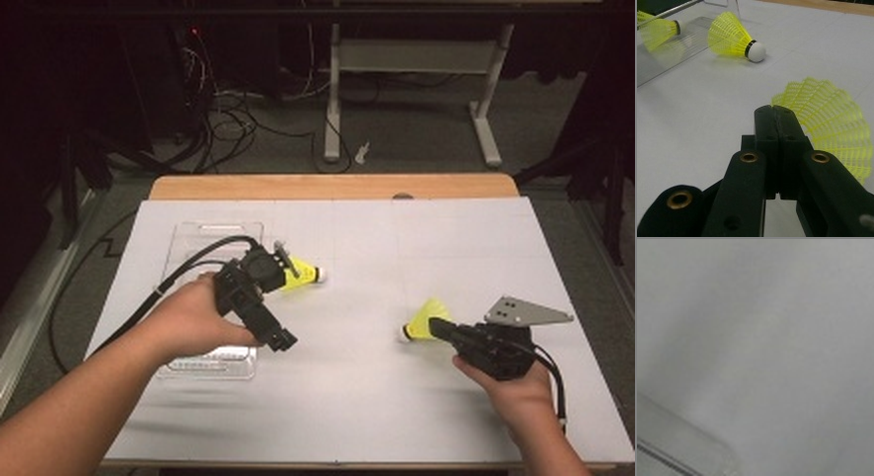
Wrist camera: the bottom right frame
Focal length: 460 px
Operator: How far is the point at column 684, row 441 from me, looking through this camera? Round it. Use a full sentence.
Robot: Seen from the camera, the point at column 684, row 441 lies at a depth of 8 inches.
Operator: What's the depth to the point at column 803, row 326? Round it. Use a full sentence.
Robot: The distance from the camera to the point at column 803, row 326 is 8 inches.
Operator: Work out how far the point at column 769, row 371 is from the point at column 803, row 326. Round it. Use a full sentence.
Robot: Between the point at column 769, row 371 and the point at column 803, row 326, the distance is 1 inch.
